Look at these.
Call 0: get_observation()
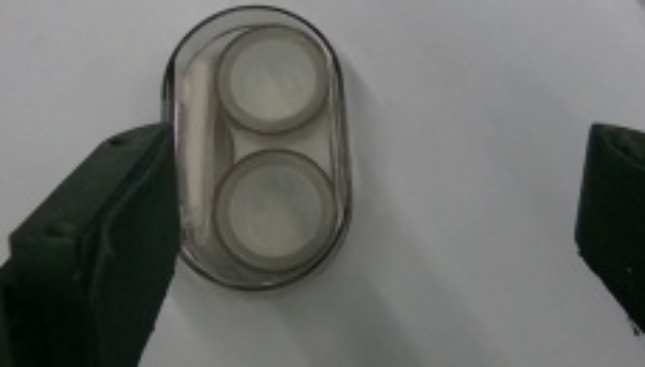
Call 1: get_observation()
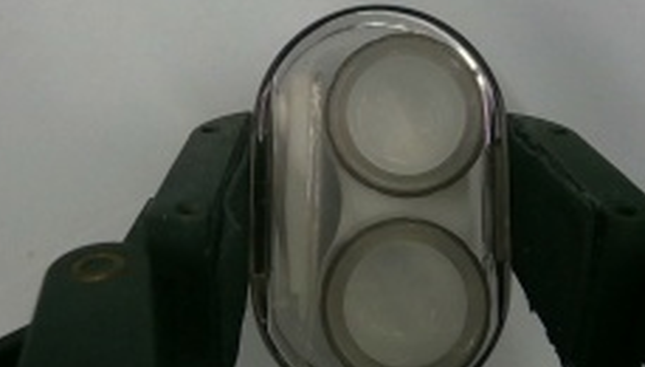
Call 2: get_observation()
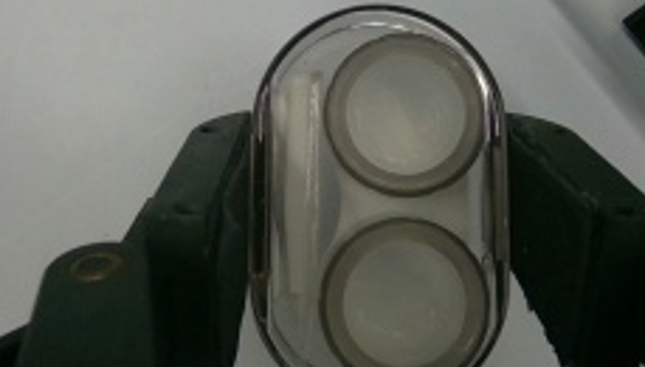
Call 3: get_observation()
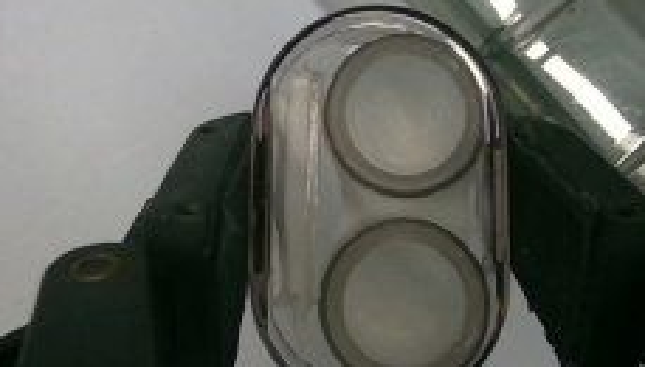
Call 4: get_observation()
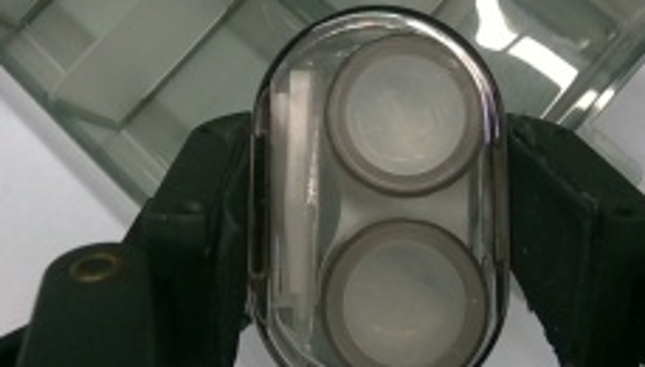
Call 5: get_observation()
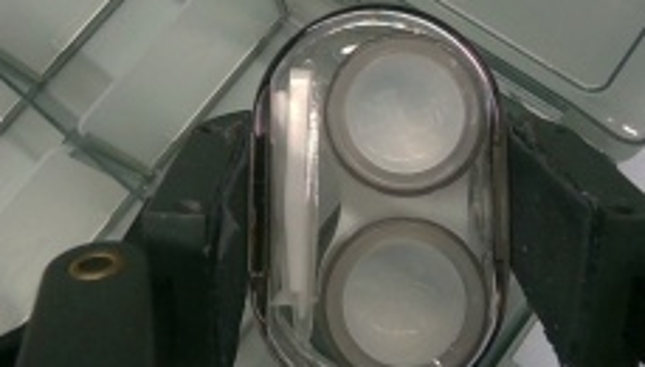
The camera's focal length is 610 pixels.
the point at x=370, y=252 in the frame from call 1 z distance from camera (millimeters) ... 81
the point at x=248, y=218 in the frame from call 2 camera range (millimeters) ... 90
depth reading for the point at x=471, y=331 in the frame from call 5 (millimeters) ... 81
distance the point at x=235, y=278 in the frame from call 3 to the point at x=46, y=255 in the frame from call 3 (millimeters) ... 122
